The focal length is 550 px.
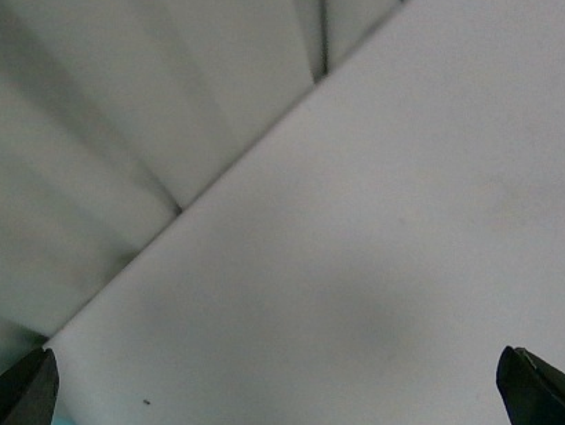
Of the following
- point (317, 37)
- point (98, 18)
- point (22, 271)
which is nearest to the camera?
point (98, 18)

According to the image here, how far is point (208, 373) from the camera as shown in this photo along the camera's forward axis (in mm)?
325

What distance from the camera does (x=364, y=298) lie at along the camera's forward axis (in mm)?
328

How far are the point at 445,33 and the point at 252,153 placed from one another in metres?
0.156

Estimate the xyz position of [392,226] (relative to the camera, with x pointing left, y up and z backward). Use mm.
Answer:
(-66, -9, -344)

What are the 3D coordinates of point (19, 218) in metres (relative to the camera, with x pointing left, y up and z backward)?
(0.139, -0.003, -0.278)

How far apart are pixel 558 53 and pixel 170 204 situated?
0.269 metres

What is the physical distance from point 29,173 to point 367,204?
0.201 m

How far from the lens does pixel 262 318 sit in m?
0.335

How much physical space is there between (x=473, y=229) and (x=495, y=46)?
13.4cm

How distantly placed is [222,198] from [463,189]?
0.154 m

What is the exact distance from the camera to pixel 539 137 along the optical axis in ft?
1.148

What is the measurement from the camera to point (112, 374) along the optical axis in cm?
33.7

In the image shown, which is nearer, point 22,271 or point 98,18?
point 98,18

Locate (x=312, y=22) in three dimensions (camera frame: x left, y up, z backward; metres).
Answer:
(-0.018, 0.120, -0.357)

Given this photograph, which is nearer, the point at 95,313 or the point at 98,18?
the point at 98,18

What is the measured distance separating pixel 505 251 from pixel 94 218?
24.0 centimetres

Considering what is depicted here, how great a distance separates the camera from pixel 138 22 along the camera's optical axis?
0.790 ft

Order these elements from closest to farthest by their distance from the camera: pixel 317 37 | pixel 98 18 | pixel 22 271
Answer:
pixel 98 18 < pixel 22 271 < pixel 317 37

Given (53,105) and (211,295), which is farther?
(211,295)

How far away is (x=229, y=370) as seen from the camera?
0.324m

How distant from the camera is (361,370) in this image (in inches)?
12.16

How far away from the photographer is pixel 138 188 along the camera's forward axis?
1.113 feet
